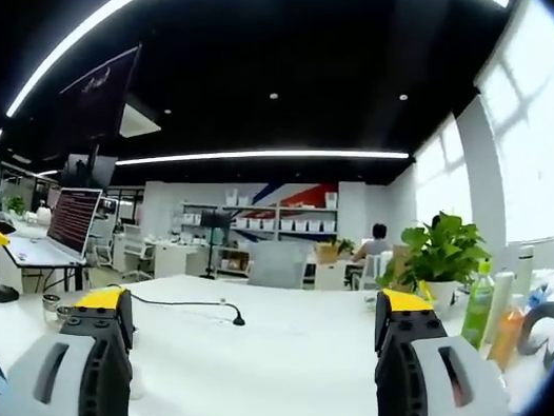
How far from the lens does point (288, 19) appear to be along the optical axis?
1.429m

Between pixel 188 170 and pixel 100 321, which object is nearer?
pixel 100 321

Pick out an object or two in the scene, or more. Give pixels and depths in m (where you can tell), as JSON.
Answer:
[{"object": "green bottle", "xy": [478, 304]}, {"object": "table", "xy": [266, 362], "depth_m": 0.384}, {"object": "potted plant", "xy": [441, 253]}]

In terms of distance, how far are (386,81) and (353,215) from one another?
352.1 centimetres

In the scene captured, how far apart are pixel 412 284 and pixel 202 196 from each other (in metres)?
5.539

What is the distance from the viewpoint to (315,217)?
17.572 feet

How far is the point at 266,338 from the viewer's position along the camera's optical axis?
511mm

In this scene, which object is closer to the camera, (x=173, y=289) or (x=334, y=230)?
(x=173, y=289)

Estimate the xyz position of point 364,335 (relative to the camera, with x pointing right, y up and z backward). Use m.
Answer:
(0.258, -0.365, -0.522)

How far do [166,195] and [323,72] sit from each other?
16.119 feet

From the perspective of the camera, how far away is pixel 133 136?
10.695ft

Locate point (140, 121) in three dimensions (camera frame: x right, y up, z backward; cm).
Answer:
(-201.6, 127.4, -266.3)

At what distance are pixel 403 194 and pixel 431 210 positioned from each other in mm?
1258

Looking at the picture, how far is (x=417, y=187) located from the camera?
3723mm

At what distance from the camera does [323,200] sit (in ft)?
17.883

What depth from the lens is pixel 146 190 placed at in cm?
519.7

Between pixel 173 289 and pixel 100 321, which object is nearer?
pixel 100 321

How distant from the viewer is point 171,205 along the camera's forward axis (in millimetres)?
5341
